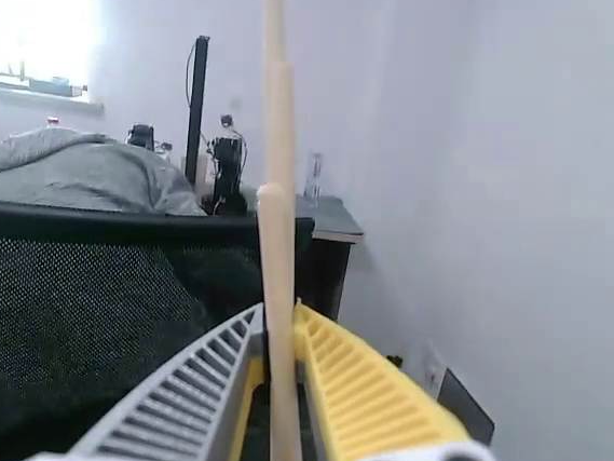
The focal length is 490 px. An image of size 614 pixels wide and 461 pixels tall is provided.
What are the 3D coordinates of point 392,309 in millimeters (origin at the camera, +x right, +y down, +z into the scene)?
(351, 324, 2026)

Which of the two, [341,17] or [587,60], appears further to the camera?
[341,17]

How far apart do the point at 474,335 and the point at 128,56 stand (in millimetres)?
1650

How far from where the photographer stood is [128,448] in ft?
0.262

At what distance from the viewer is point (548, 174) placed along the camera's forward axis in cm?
115.0

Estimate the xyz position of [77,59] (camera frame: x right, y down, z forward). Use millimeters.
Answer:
(-957, -710, 2035)

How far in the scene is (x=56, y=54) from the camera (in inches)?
79.95

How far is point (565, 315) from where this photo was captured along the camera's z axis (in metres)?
1.074

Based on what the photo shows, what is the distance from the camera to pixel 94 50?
1953mm

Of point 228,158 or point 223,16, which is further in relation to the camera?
point 223,16

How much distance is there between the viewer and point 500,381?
1337 millimetres

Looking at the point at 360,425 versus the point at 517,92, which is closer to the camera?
the point at 360,425

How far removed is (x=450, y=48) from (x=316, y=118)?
0.581 m

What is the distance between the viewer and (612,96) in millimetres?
974

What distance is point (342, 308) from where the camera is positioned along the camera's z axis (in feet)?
6.828

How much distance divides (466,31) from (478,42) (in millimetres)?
85

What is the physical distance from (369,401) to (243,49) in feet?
6.549
